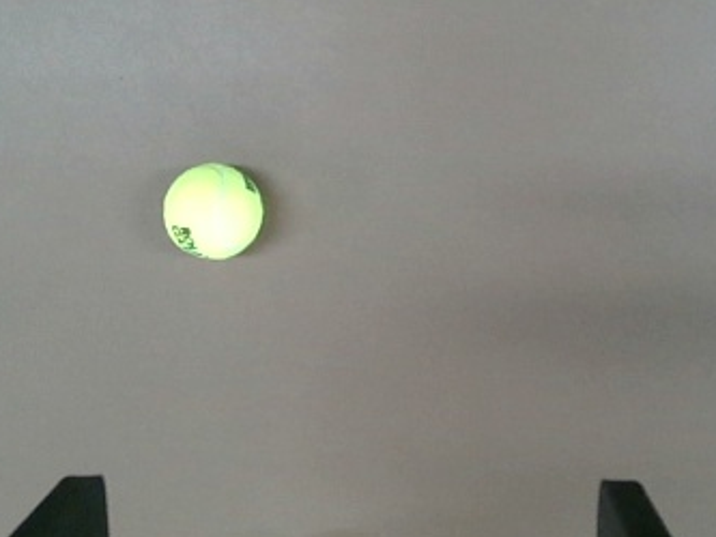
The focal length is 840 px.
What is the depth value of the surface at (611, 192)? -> Roughly 61.3 cm from the viewpoint.
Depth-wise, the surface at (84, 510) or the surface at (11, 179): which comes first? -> The nearer one is the surface at (84, 510).
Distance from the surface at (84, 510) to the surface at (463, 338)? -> 50.5 cm or so.
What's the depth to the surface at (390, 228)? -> Roughly 62.4 cm from the viewpoint.
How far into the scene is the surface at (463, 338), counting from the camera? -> I'd say 63.8 cm.
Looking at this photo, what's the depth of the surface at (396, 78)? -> 60.2 cm or so.
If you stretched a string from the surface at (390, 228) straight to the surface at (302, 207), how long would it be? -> Around 6.8 cm.
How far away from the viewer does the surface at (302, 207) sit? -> The surface at (302, 207) sits about 62.3 cm away.
